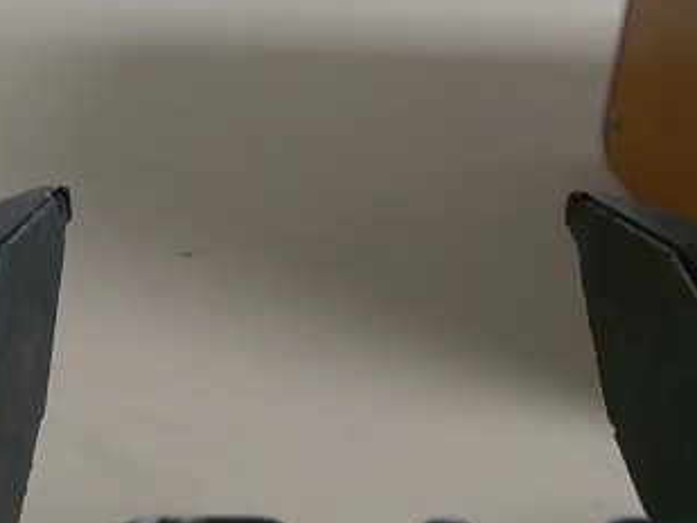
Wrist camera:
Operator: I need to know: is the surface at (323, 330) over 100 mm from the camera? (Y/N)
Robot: Y
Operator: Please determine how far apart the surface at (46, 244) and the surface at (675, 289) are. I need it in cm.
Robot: approx. 6.4 cm
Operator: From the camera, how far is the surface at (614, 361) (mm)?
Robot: approx. 101 mm
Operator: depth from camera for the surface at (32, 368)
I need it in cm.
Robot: approx. 9.1 cm
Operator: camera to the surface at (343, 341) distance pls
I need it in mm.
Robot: approx. 234 mm
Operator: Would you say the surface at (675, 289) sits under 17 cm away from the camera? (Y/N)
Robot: Y
